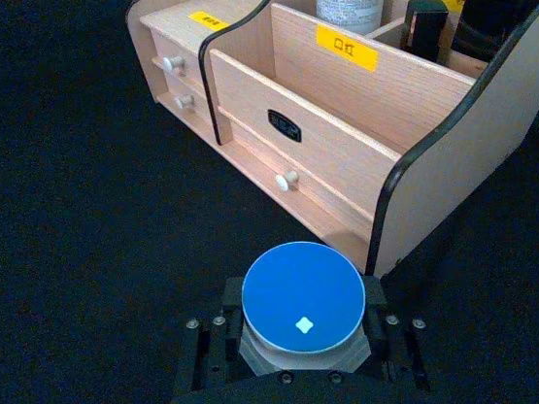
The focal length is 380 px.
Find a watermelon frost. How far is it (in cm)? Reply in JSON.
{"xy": [304, 300], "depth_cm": 13.8}
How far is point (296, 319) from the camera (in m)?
0.133
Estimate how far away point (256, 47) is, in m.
0.286
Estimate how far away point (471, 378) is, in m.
0.186
